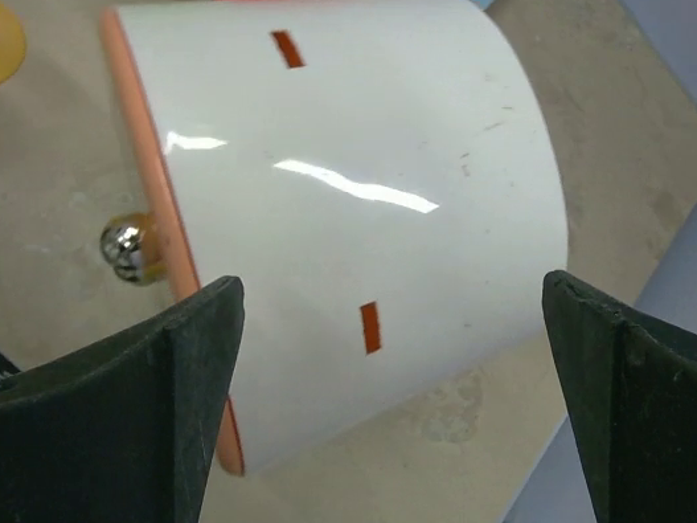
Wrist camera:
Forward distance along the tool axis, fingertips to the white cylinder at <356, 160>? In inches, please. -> Estimated 2.6 in.
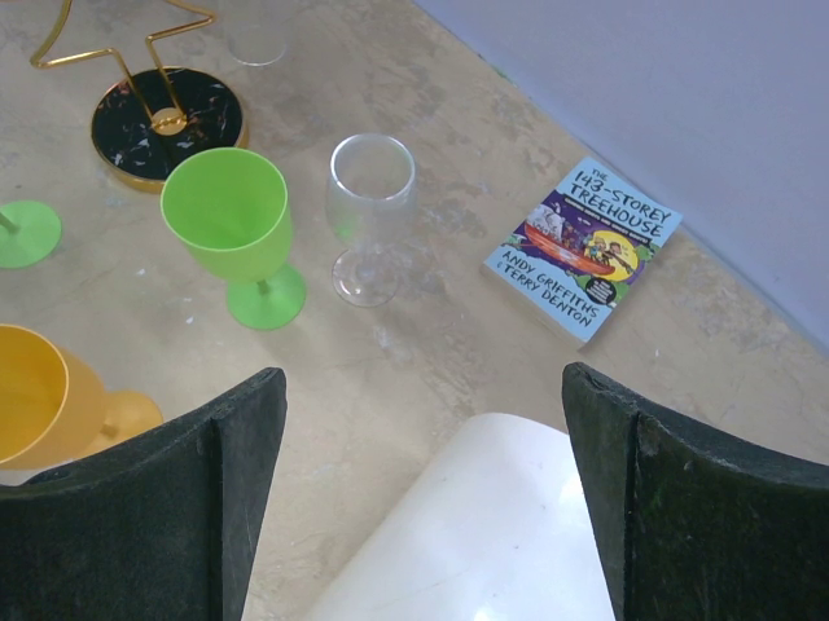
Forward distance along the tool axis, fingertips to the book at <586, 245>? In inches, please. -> Estimated 12.4 in.
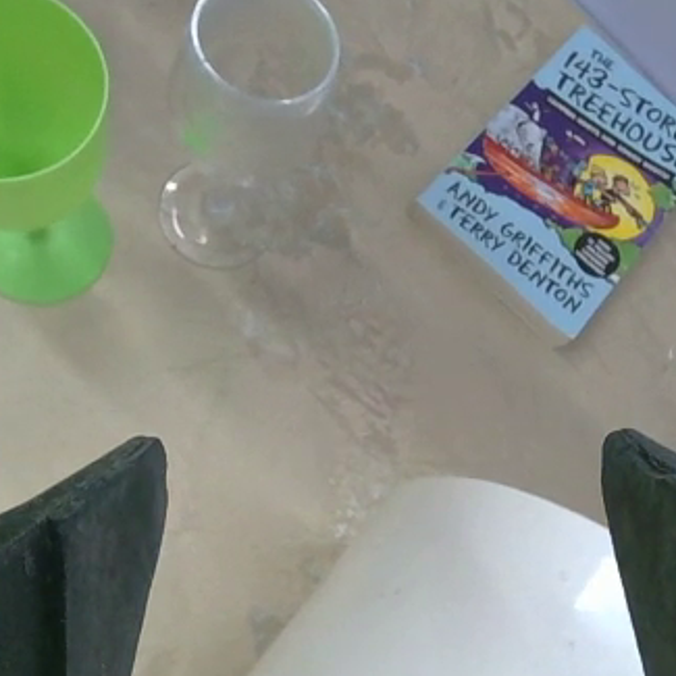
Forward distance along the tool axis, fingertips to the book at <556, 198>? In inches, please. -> Estimated 13.0 in.
